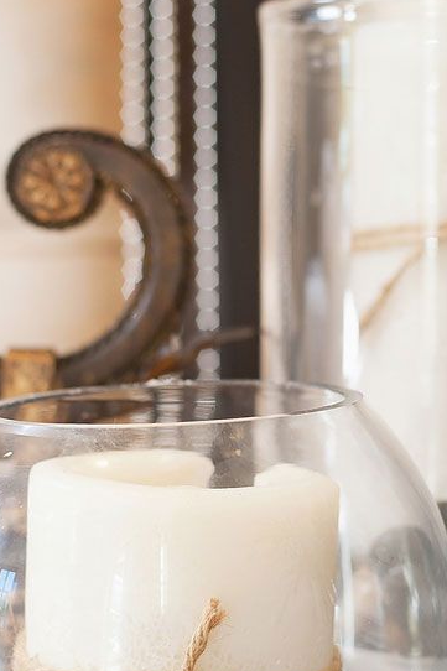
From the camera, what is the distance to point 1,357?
2.09ft

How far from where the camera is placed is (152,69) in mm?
922

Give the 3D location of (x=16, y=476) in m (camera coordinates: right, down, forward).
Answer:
(-0.06, 0.04, 0.46)

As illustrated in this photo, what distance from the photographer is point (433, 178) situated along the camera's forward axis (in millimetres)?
593

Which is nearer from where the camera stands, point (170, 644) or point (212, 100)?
point (170, 644)

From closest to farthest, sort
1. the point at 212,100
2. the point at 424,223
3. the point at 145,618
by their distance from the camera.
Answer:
the point at 145,618 < the point at 424,223 < the point at 212,100

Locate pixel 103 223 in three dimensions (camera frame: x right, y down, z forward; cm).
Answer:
(-7, -7, 96)

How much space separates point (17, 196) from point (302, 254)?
0.12m

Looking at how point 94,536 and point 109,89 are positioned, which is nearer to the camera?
point 94,536

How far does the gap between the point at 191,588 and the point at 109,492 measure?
1.4 inches

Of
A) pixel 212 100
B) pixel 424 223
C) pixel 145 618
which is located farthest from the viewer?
pixel 212 100

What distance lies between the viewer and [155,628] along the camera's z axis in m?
0.43

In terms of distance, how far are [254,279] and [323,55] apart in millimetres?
292

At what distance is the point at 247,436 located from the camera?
450mm

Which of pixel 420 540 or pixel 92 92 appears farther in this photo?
pixel 92 92

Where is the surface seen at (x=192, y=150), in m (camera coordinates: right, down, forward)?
(-0.02, -0.11, 0.92)

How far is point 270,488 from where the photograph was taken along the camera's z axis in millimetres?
443

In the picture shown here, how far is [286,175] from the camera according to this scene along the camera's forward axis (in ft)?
2.16

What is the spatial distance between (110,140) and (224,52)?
302 mm

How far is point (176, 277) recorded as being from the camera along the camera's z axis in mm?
635

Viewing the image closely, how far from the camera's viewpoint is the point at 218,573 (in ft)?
1.41

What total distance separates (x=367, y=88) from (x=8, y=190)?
15 centimetres

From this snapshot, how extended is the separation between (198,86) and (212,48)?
0.9 inches
